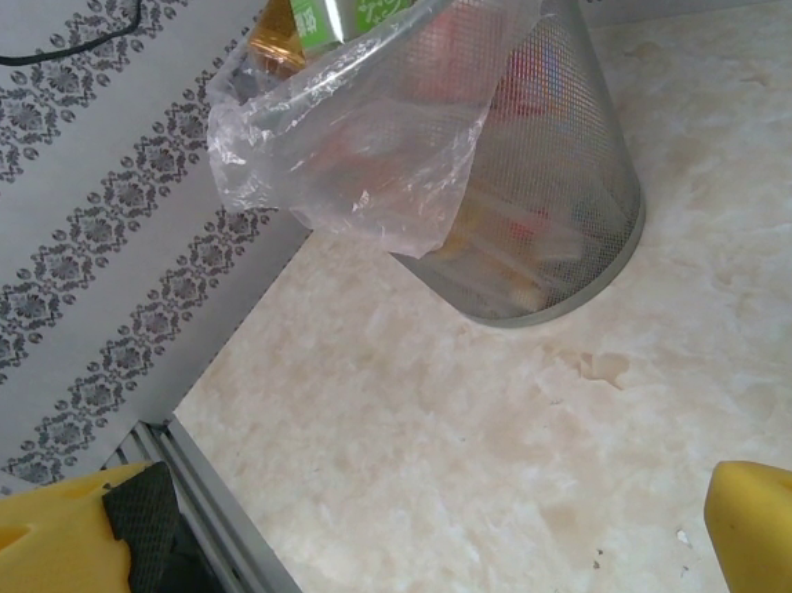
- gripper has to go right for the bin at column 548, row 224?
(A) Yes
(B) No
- A
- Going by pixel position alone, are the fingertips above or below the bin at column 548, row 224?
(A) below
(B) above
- A
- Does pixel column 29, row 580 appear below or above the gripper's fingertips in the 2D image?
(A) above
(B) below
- B
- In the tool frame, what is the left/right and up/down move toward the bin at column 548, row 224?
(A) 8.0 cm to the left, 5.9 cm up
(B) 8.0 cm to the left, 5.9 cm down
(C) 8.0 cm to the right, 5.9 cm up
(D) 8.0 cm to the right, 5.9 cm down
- D
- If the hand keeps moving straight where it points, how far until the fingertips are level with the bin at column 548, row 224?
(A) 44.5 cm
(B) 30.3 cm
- B
